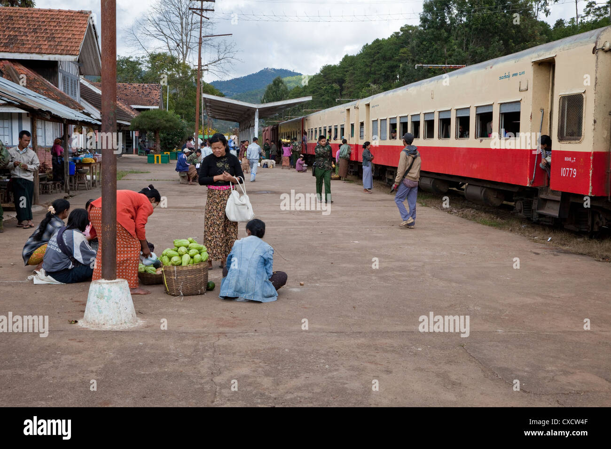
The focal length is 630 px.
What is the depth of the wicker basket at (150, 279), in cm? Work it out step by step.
Edges: (138, 278), (163, 278)
Physical size ≈ 28.1 cm
Size in the image = 163 − 138 = 25 px
Depth = focal length × physical size / size in the image = 630 × 28.1 / 25 = 708.1 cm
